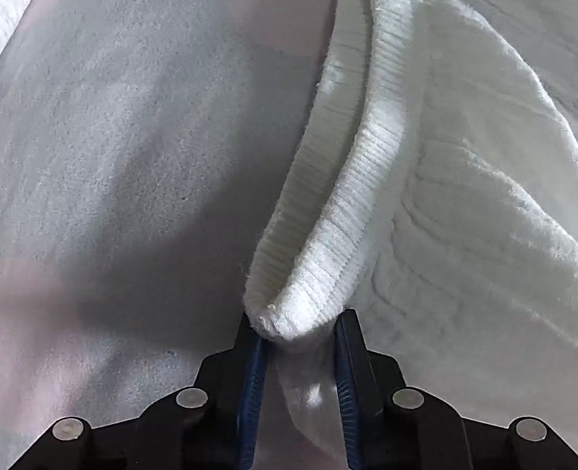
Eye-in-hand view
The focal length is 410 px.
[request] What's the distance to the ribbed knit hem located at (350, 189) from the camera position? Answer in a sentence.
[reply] The ribbed knit hem located at (350, 189) is at a depth of 11.8 cm.
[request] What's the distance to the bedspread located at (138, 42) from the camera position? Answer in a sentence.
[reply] The bedspread located at (138, 42) is at a depth of 14.2 cm.
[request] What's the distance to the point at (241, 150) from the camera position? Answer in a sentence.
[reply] The point at (241, 150) is at a depth of 13.7 cm.
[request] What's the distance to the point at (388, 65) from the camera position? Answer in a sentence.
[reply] The point at (388, 65) is at a depth of 12.8 cm.
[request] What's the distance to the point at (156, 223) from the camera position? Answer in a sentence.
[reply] The point at (156, 223) is at a depth of 13.5 cm.
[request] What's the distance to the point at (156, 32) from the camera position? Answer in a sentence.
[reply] The point at (156, 32) is at a depth of 14.3 cm.
